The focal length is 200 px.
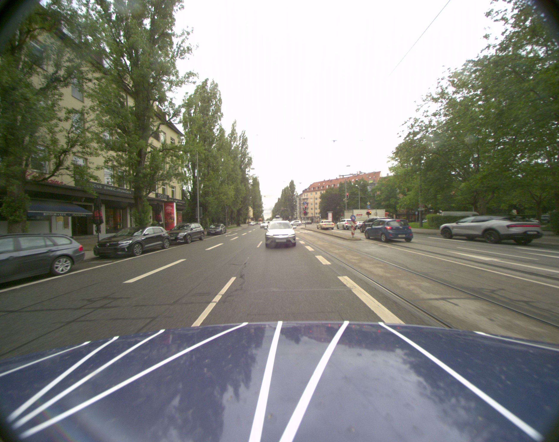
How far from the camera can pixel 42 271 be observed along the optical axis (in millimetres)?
5966

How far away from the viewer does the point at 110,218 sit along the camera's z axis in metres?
23.8

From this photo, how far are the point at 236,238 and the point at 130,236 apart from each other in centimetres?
925

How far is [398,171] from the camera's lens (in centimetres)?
5925

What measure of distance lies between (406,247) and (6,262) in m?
15.0

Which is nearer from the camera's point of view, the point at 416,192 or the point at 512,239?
the point at 512,239

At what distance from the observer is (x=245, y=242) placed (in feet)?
50.8

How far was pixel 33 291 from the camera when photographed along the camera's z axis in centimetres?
538

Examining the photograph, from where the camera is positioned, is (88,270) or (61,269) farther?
(88,270)

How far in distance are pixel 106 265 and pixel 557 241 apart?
24.4 metres

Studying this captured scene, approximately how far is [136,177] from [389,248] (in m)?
20.5

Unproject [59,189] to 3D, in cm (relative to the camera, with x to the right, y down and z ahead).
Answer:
(-1772, -270, 1574)

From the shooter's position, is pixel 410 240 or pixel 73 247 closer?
pixel 73 247

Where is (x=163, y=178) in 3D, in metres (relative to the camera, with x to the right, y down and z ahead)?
(-11.43, -4.37, 19.09)

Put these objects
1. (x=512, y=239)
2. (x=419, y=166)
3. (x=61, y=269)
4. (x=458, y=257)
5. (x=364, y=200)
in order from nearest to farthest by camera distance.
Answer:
1. (x=61, y=269)
2. (x=458, y=257)
3. (x=512, y=239)
4. (x=419, y=166)
5. (x=364, y=200)

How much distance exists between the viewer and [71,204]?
17393 millimetres

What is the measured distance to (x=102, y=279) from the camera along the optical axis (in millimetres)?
6306

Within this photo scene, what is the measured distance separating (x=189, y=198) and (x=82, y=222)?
24.3 metres

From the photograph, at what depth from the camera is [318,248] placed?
36.1 ft

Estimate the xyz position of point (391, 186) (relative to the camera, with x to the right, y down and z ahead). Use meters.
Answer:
(36.68, -12.03, 64.66)

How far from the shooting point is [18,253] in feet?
18.1

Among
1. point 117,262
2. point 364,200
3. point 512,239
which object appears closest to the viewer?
point 117,262

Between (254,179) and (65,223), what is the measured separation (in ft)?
146
